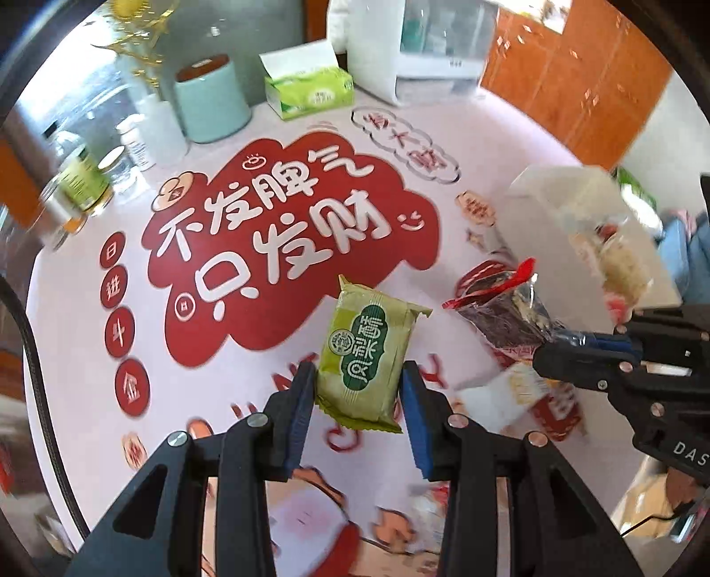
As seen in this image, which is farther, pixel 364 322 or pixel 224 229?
pixel 224 229

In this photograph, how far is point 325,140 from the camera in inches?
13.11

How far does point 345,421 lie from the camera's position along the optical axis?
10.9 cm

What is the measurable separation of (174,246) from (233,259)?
0.087 m

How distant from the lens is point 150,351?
0.698 ft

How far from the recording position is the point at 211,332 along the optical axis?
224mm

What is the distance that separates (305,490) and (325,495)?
17 mm

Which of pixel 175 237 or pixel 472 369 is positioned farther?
pixel 175 237

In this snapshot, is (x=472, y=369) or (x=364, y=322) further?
(x=472, y=369)

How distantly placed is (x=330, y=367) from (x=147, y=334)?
0.225m

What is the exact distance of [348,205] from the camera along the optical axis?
28.4 centimetres

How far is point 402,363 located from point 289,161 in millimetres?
305

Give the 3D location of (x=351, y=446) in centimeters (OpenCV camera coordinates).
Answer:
(-0.2, 11.4, 19.2)

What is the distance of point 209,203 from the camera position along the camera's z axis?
0.284 meters

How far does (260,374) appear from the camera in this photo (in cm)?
21.2

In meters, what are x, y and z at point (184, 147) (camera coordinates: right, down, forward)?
(-0.270, -0.246, 0.324)

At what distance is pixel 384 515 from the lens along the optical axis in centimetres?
16.9

